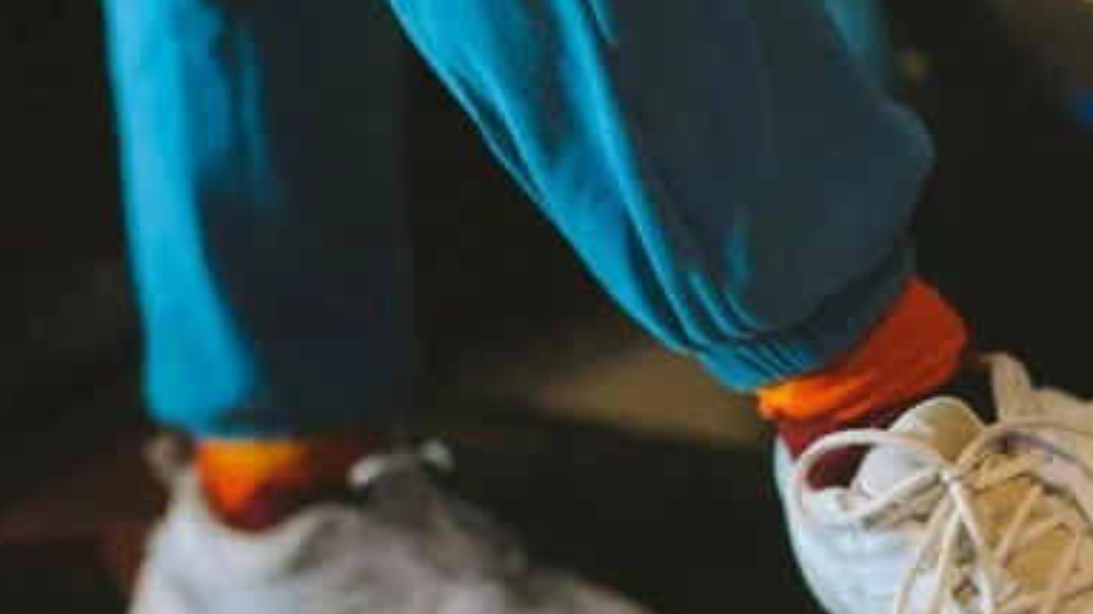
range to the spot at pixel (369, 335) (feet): 5.0
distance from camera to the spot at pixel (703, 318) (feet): 4.0
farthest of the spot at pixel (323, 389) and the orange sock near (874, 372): spot at pixel (323, 389)
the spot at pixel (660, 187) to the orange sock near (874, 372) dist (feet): 0.5
